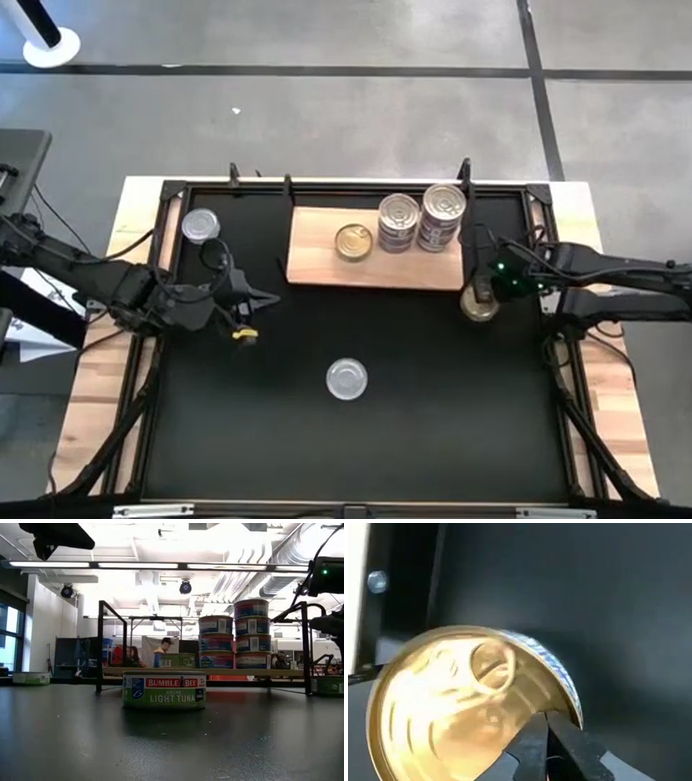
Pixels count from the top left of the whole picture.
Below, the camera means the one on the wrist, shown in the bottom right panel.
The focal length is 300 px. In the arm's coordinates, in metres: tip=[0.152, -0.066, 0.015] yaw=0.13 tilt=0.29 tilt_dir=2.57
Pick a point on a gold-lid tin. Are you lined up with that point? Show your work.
Gold-lid tin: pixel (467, 706)
Spot straight below the gripper: (558, 707)
Offset right in the picture ≈ -0.030 m
Offset up in the picture ≈ 0.007 m
Picture right, in the arm's axes = (cos(yaw), sin(yaw)) = (cos(0.13), sin(0.13)) = (0.992, 0.130)
Picture up, in the arm's axes = (-sin(yaw), cos(yaw)) = (-0.130, 0.992)
Move = offset right × picture right + offset up × picture up = -0.030 × (0.992, 0.130) + 0.007 × (-0.130, 0.992) = (-0.031, 0.003) m
New position = tip + move = (0.152, -0.066) + (-0.031, 0.003) = (0.121, -0.063) m
Distance to move = √((-0.031)² + 0.003²) = 0.031 m
Lined up (within 0.02 m)? 0.031 ≥ 0.02, so no
